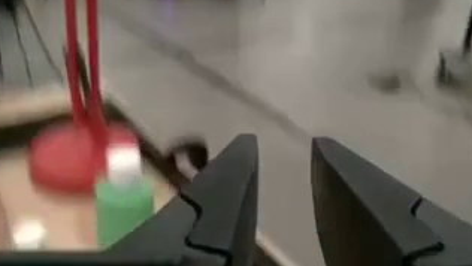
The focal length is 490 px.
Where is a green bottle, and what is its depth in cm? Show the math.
Pixel: (123, 190)
Edge pixels: (96, 197), (153, 197)
Size in pixels = 153 - 96 = 57 px
Real size ≈ 4.6 cm
Depth = focal length · real size / size in pixels = 490 · 4.6 / 57 = 39.5 cm
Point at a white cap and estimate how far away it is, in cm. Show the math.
Pixel: (123, 153)
Edge pixels: (123, 145), (123, 184)
Size in pixels = 184 - 145 = 39 px
Real size ≈ 3.2 cm
Depth = focal length · real size / size in pixels = 490 · 3.2 / 39 = 40.2 cm
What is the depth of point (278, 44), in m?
3.938
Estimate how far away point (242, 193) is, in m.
0.076
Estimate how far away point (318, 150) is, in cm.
9.8
